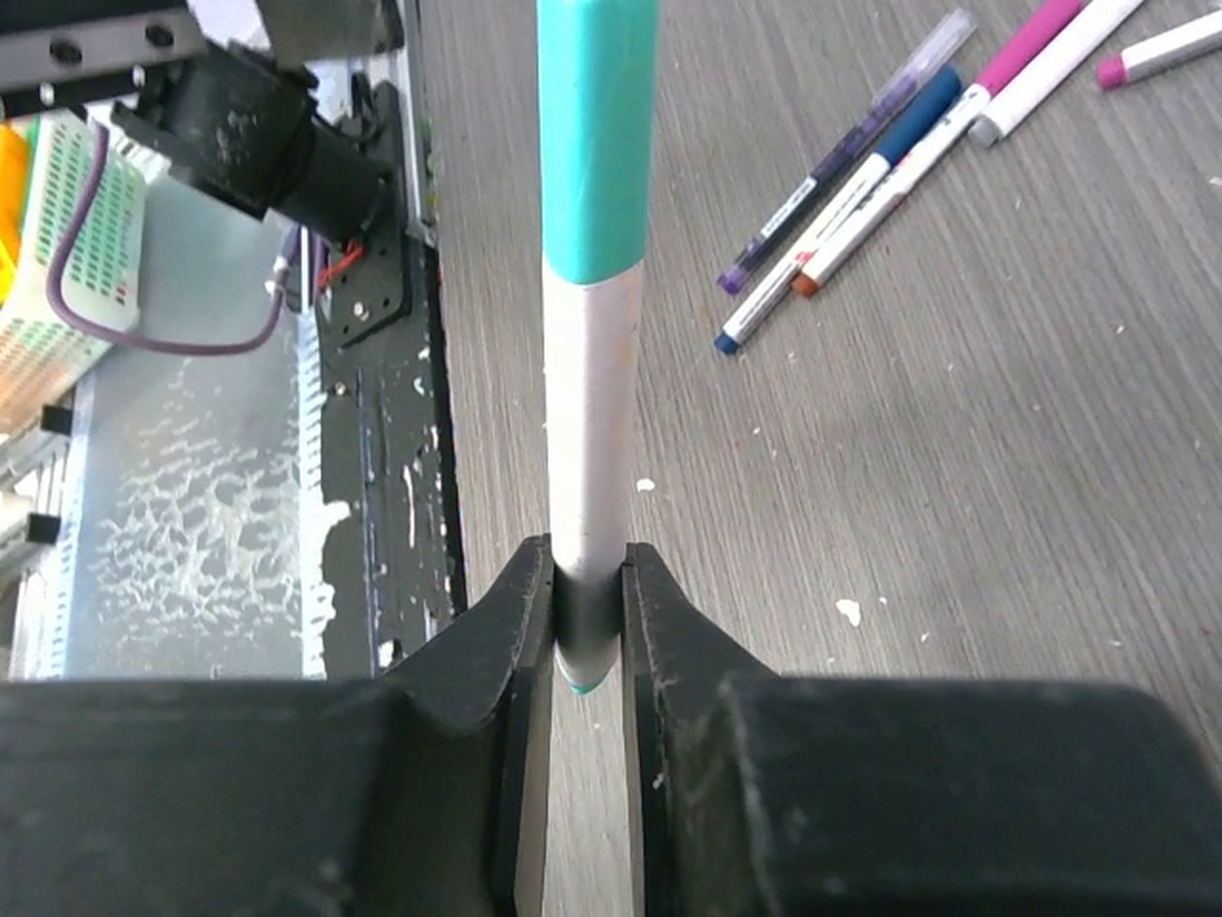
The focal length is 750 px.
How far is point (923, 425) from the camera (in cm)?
27.7
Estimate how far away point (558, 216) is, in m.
0.083
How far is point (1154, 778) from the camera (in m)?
0.031
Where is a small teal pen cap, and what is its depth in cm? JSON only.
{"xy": [930, 104], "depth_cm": 29.2}
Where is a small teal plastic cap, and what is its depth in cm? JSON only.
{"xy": [596, 42], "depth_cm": 7.0}
